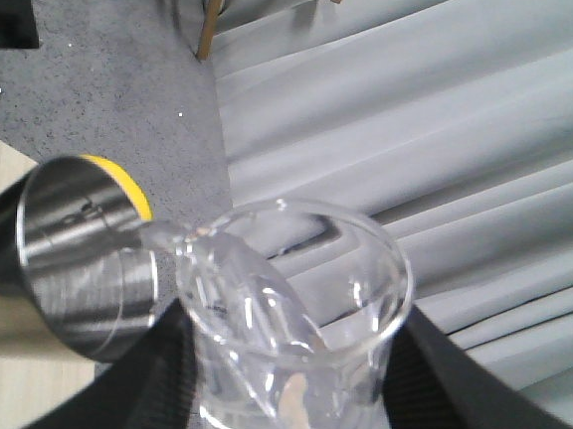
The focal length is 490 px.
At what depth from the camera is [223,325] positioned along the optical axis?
114mm

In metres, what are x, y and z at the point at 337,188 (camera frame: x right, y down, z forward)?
(0.074, -0.038, 0.699)

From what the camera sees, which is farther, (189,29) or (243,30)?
(243,30)

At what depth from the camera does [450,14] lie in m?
0.728

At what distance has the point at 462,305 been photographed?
567 millimetres

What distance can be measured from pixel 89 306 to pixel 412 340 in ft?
0.245

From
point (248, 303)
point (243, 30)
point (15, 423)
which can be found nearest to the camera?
point (248, 303)

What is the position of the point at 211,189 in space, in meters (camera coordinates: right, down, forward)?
(-0.108, -0.037, 0.703)

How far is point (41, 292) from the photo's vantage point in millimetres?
112

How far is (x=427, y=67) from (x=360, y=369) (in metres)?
0.718

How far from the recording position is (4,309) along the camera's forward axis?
0.091 metres

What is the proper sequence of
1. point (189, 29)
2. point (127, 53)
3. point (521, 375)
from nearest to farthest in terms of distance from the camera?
point (521, 375), point (127, 53), point (189, 29)

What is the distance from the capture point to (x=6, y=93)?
0.383 metres

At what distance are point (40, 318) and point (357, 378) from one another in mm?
59

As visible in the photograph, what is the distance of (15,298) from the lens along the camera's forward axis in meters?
0.088

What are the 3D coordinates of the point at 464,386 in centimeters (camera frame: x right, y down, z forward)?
(2.8, 2.7, 7.7)

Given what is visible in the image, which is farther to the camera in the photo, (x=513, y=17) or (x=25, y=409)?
(x=513, y=17)

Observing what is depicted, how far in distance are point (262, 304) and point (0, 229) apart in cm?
5.8

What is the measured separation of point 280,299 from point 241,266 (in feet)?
0.046

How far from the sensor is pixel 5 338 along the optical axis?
3.80 inches

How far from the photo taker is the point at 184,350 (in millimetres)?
97

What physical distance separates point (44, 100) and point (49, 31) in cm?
8.7

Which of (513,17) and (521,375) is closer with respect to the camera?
(521,375)
